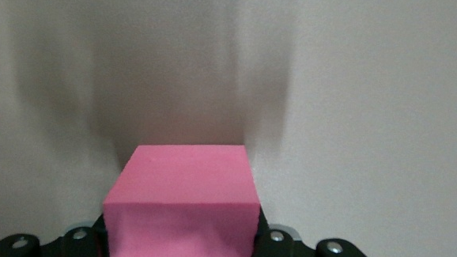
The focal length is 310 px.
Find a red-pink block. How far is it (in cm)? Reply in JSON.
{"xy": [182, 205], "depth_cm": 11.5}
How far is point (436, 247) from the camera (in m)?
0.19
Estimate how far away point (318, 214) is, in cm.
18.2
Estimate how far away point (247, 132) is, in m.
0.17
